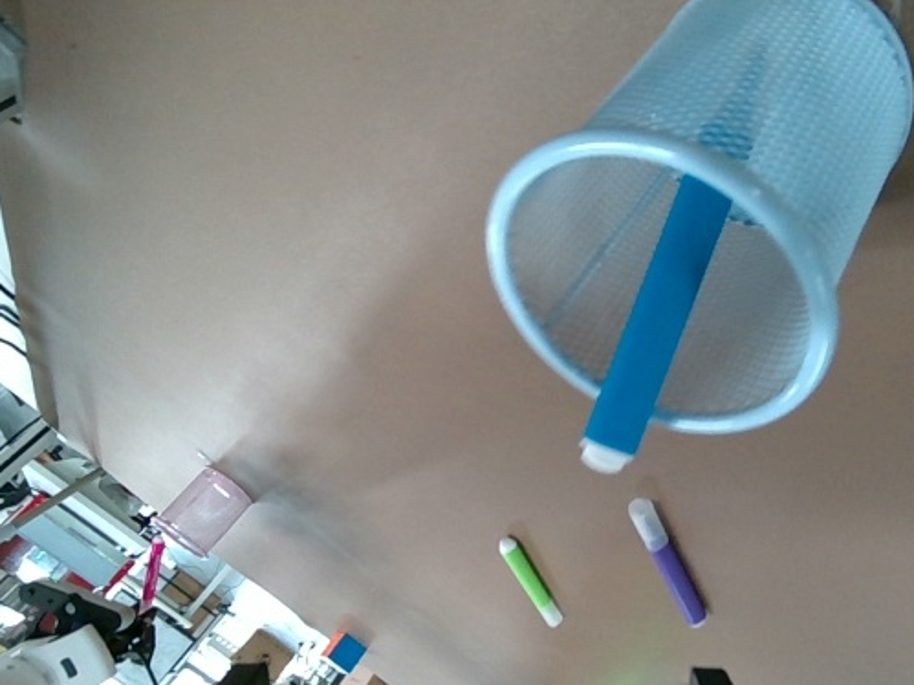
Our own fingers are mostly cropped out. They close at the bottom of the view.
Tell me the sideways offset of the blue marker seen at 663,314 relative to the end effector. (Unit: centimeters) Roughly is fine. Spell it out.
five centimetres to the right
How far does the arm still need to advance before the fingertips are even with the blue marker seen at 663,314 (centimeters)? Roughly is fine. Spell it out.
three centimetres
